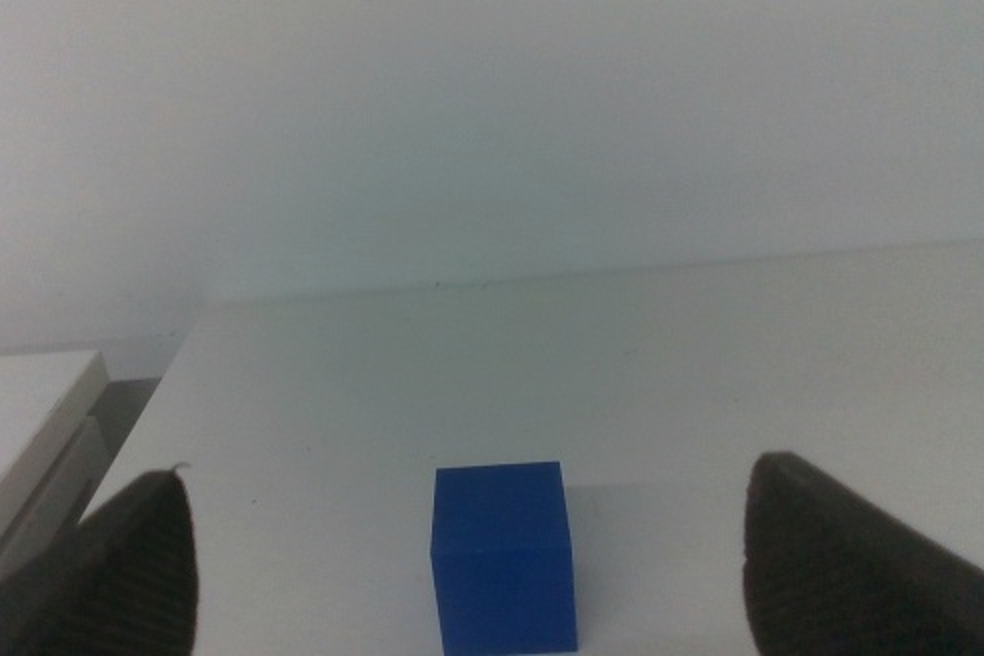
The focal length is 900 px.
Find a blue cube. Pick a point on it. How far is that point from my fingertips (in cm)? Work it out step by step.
Where the fingertips would meet: pixel (469, 532), depth ≈ 11.9 cm
Blue cube: pixel (501, 519), depth ≈ 32.2 cm
Forward = object depth - fingertip depth = 32.2 - 11.9 = 20.3 cm
Right of the fingertips ≈ 1.8 cm
Down from the fingertips ≈ 4.8 cm
Total distance = sqrt(forward^2 + right^2 + down^2) = sqrt(20.3^2 + 1.8^2 + 4.8^2) = 20.9 cm
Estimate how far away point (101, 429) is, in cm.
57.8
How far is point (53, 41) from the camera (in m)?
0.565
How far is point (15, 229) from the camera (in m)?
0.622
